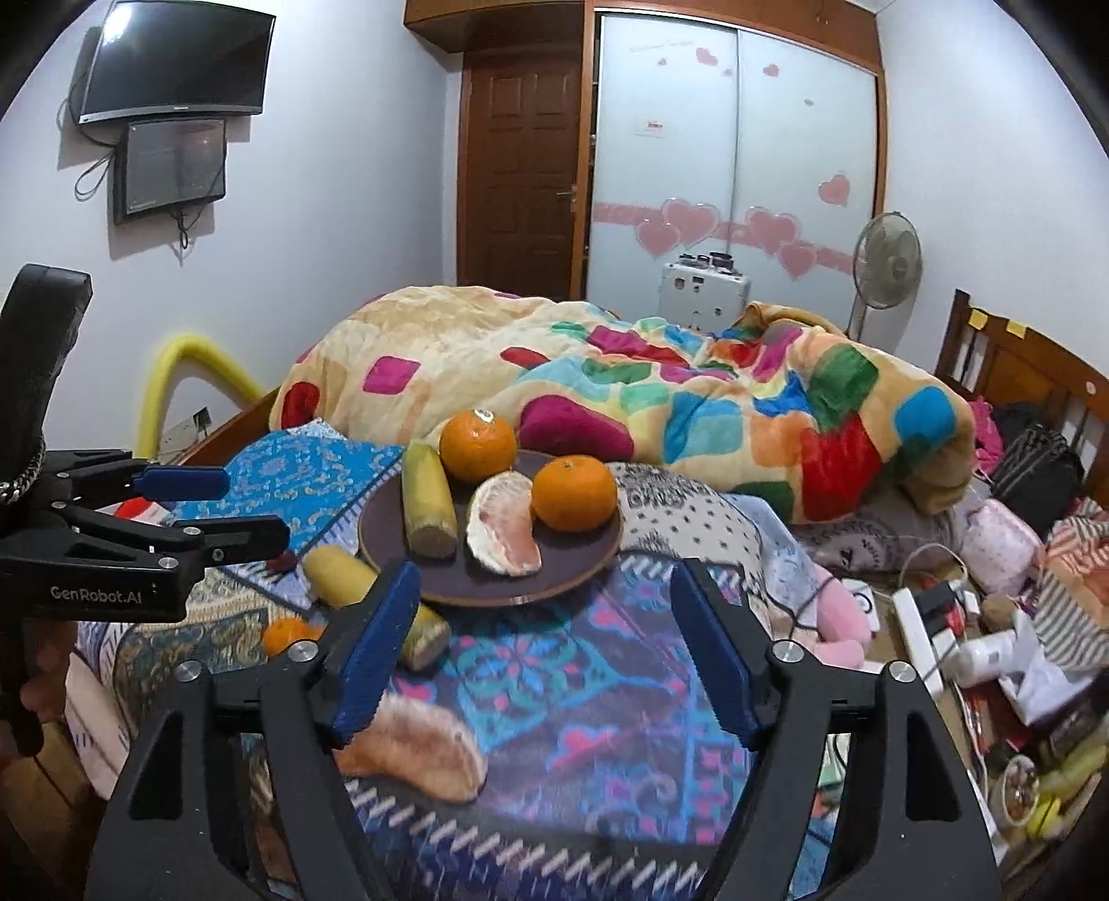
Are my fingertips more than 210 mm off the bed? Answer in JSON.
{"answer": false}
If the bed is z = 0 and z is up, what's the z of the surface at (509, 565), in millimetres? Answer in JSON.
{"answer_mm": 18}
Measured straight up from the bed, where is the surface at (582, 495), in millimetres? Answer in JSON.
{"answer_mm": 42}
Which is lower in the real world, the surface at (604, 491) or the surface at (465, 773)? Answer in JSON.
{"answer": "surface at (465, 773)"}
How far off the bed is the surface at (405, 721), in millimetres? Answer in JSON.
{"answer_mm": 24}
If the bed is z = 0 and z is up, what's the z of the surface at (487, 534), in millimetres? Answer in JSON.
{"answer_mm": 26}
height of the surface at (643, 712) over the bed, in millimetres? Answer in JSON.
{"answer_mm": 0}
